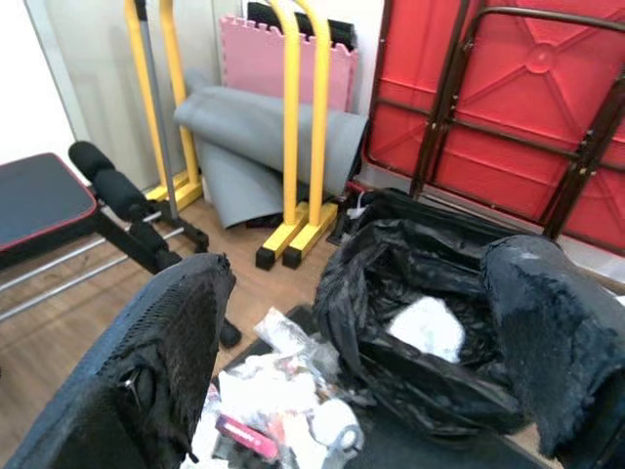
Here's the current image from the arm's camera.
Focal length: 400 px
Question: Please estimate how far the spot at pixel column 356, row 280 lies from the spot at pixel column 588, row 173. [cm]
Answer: 63.9 cm

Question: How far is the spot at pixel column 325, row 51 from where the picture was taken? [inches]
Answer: Depth: 40.0 in.

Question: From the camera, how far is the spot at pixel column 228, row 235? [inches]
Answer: Maybe 54.6 in.

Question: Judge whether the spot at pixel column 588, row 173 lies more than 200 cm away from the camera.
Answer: No.

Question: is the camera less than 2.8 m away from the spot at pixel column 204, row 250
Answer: Yes.

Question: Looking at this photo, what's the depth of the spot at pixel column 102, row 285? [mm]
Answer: Roughly 1182 mm from the viewpoint.

